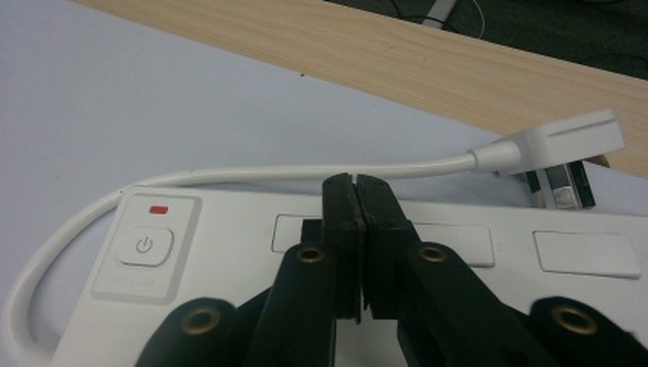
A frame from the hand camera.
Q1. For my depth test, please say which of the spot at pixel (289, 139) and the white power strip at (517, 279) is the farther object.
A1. the spot at pixel (289, 139)

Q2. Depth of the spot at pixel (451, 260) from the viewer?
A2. 68 millimeters

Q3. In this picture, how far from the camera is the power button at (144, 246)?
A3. 113 millimeters

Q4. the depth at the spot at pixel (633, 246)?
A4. 108 millimeters

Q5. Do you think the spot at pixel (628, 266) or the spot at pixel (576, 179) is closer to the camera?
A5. the spot at pixel (628, 266)

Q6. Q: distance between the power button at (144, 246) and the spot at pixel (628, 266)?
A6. 157 millimeters

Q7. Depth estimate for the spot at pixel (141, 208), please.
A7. 122 millimeters

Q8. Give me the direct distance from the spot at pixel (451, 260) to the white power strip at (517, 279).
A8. 52 millimeters

